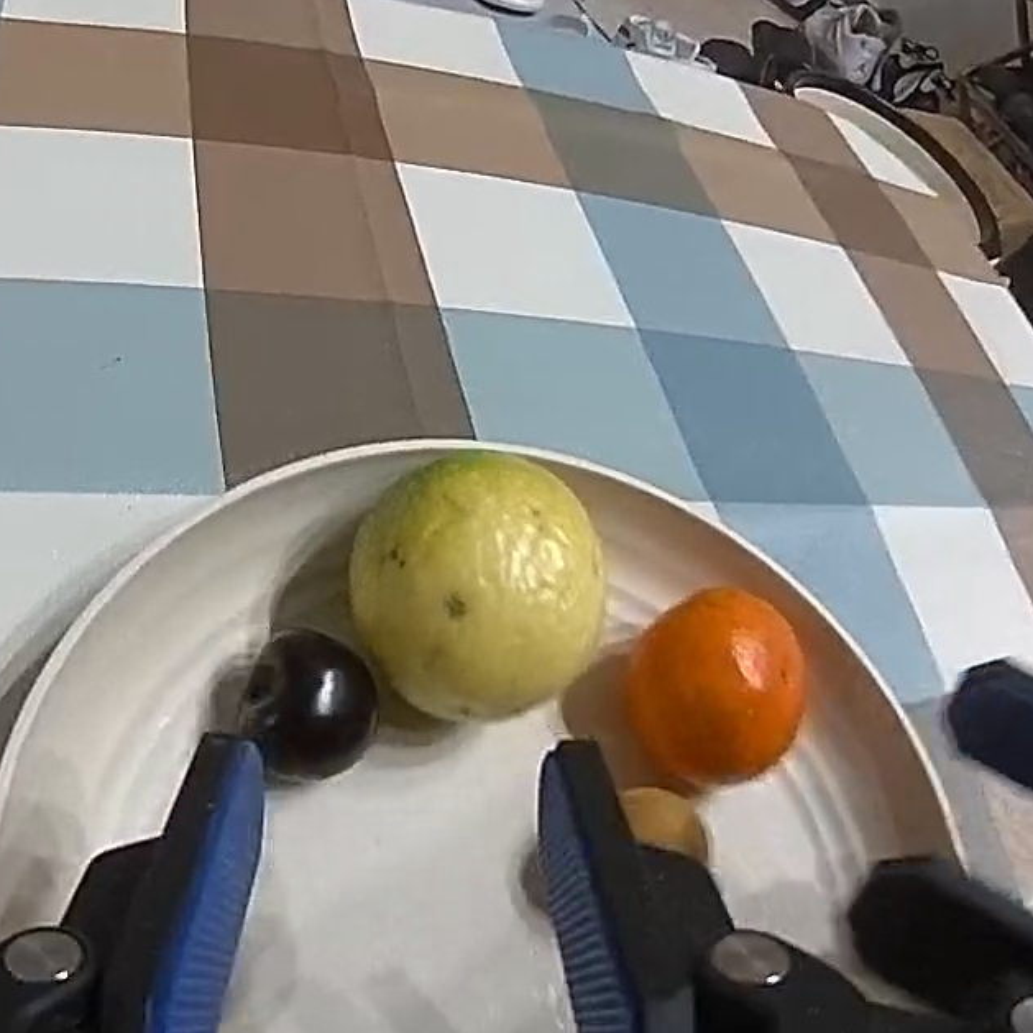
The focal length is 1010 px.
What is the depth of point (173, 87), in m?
0.31
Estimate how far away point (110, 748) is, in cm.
17.4
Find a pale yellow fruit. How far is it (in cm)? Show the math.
Location: (473, 565)
Edge pixels: (477, 452), (477, 718)
Size in pixels = 718 - 452 = 266 px
Physical size ~ 5.0 cm
Distance from the camera = focal length * physical size / size in pixels = 1010 * 5.0 / 266 = 19.0 cm
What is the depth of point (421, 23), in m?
0.38
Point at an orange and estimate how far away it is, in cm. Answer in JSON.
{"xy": [720, 669], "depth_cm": 19.6}
